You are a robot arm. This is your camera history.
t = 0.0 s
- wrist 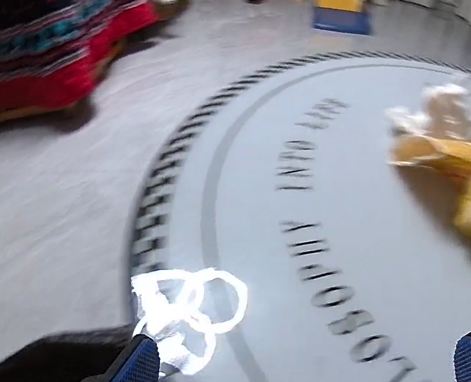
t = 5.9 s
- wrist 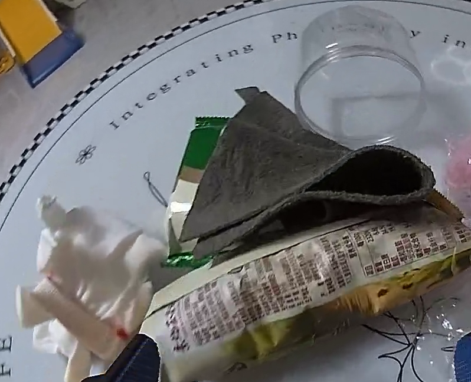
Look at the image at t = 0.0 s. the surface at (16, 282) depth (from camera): 745 millimetres
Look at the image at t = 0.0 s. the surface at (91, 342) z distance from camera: 396 millimetres
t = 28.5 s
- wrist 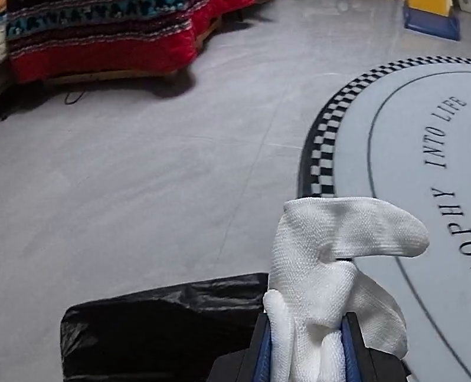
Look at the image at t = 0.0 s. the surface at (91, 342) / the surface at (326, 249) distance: 314 millimetres
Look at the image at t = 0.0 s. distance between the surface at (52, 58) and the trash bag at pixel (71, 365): 1012 millimetres
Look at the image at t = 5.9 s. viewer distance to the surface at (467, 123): 227 millimetres
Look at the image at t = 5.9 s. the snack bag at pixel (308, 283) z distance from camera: 137 millimetres
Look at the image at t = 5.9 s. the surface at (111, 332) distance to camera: 199 millimetres
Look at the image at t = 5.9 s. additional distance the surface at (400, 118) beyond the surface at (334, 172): 113 millimetres
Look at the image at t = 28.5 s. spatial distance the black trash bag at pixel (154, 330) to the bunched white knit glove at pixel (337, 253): 395 millimetres
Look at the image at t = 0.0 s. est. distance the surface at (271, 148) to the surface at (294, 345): 199 millimetres
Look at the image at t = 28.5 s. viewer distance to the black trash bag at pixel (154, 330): 448 millimetres
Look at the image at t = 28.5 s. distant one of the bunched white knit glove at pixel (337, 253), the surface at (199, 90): the surface at (199, 90)
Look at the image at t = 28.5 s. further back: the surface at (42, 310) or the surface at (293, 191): the surface at (293, 191)
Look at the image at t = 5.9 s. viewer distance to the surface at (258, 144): 206 millimetres
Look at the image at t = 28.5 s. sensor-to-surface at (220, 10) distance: 1634 millimetres
